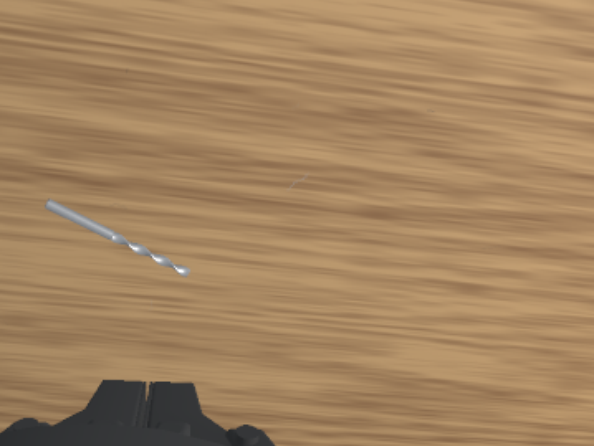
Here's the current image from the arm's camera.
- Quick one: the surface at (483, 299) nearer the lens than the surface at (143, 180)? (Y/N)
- N
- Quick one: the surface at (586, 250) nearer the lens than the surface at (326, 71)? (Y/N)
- N
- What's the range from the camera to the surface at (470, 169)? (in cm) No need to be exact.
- Approx. 24 cm
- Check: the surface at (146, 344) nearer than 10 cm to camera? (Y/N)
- N
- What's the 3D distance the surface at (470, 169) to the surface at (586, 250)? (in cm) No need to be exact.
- Approx. 6 cm
